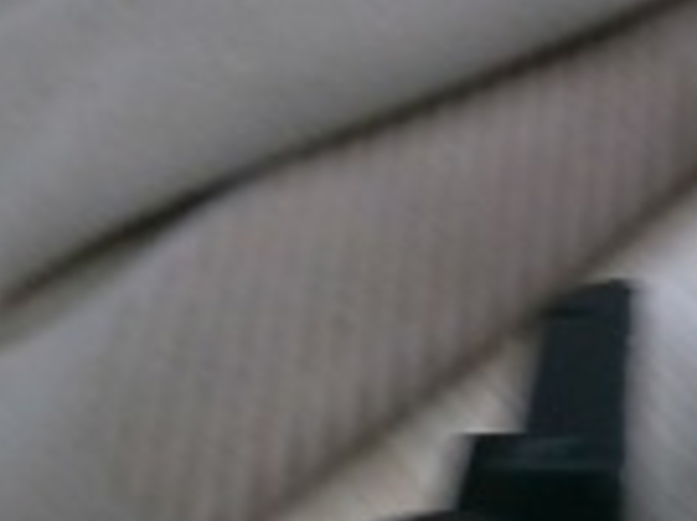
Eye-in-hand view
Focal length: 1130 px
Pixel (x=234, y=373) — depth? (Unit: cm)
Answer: Approximately 12.0cm.
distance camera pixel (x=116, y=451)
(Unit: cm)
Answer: Estimated at 11.9cm.
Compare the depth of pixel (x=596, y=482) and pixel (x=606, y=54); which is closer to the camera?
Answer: The closer one is pixel (x=596, y=482).
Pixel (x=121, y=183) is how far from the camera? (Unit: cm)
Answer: Maybe 12.9cm.
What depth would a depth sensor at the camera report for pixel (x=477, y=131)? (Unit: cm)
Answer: Roughly 12.8cm.
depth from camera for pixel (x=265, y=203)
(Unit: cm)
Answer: Roughly 12.8cm from the viewpoint.
